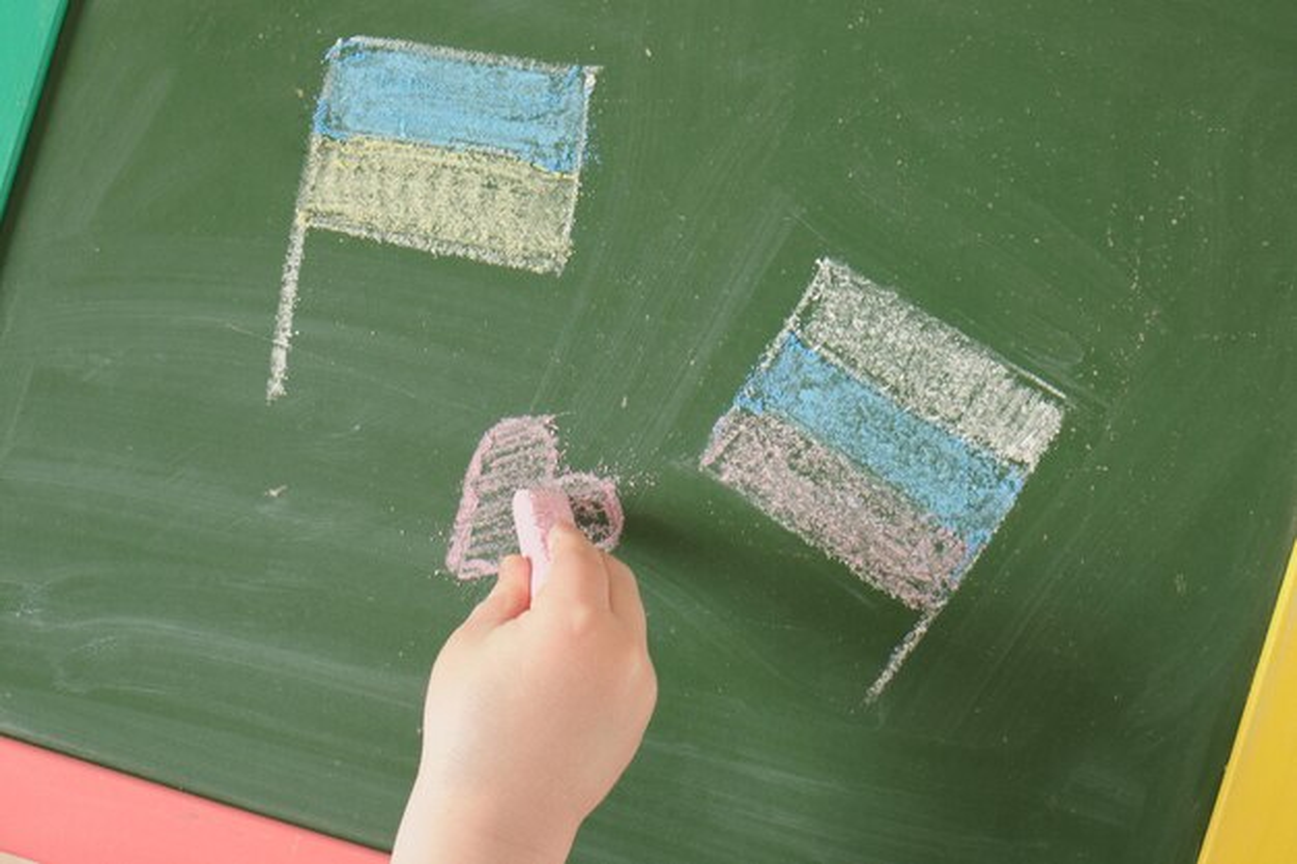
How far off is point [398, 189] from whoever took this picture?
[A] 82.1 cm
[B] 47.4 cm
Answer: [B]
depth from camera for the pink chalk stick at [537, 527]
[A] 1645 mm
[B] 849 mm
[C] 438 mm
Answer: [C]
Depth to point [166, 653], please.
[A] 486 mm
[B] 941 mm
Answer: [A]
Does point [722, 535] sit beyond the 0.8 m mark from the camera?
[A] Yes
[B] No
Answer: [B]
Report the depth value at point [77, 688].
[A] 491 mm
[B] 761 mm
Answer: [A]
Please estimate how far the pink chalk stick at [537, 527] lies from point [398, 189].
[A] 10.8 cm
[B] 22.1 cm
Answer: [A]
